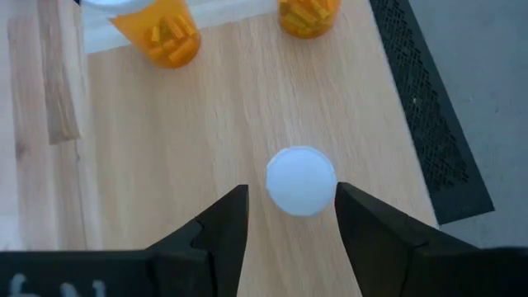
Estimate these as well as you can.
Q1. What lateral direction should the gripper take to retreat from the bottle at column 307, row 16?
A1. Left

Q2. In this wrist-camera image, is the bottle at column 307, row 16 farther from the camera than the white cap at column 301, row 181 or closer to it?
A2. Farther

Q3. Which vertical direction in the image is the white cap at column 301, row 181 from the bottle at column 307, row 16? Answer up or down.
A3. Down

